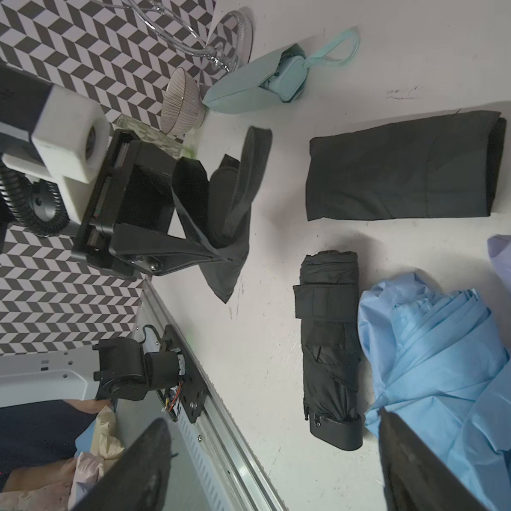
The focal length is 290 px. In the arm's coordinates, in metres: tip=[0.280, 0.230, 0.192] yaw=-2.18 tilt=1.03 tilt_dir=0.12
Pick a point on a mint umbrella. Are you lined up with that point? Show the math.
Mint umbrella: at (268, 79)
Where the gripper would land if lowered straight down: (404, 389)
Error right in the image ≈ -0.134 m
Error up in the image ≈ 0.325 m
Image right, in the arm's axes = (cos(yaw), sin(yaw)) = (cos(-2.18), sin(-2.18)) = (-0.572, -0.820)
Image up, in the arm's axes = (-sin(yaw), cos(yaw)) = (0.820, -0.572)
Move = error right × image right + error up × image up = -0.134 × (-0.572, -0.820) + 0.325 × (0.820, -0.572) = (0.343, -0.076) m
Goal = tip + move = (0.280, 0.230) + (0.343, -0.076) = (0.623, 0.154) m
Distance to move = √(0.343² + (-0.076)²) = 0.351 m
Lined up (within 0.02 m)? 0.351 ≥ 0.02, so no
